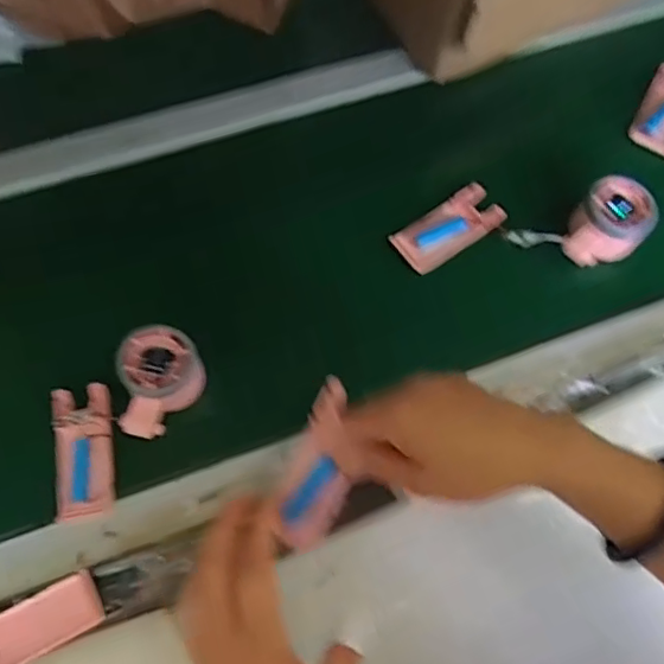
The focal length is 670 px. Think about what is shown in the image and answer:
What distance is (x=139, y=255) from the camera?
77.5cm

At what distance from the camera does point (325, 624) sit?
1.636 feet

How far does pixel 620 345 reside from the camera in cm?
57.9

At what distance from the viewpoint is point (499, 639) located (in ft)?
1.662

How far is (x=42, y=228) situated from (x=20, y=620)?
732 millimetres

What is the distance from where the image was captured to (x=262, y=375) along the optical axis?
795 millimetres

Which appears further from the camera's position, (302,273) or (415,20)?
(302,273)

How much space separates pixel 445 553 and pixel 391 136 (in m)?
0.412

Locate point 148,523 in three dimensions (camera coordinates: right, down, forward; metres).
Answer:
(-0.142, 0.149, 0.519)

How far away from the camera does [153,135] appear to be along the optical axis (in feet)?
2.371

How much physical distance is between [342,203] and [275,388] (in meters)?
0.231

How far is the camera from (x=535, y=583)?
1.684 feet

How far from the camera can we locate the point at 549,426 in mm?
358

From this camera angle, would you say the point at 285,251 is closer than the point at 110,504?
No

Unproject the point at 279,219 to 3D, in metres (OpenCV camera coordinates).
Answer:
(-0.060, -0.127, 0.756)

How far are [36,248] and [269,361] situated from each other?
1.680ft

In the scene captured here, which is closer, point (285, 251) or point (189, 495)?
point (189, 495)

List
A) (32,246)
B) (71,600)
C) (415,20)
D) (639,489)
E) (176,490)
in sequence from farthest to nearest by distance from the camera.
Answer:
(32,246)
(415,20)
(176,490)
(71,600)
(639,489)

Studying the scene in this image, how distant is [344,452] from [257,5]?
45.6 cm

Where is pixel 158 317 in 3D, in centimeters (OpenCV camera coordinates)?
(-20.5, -1.7, 78.9)

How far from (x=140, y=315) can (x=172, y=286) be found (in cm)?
5.1

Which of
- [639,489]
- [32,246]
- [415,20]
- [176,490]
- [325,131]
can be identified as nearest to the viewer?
[639,489]

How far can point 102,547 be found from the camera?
508 millimetres
